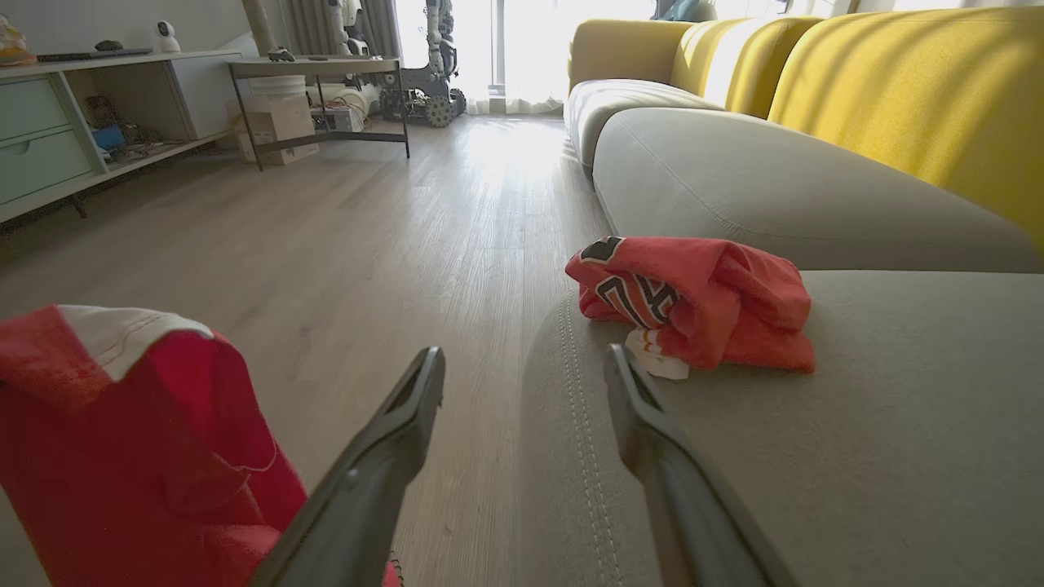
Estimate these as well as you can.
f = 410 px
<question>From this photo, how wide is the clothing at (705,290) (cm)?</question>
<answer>8.0 centimetres</answer>
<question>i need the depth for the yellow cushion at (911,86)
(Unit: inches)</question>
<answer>33.4 inches</answer>
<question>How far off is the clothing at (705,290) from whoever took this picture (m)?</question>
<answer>0.240 metres</answer>
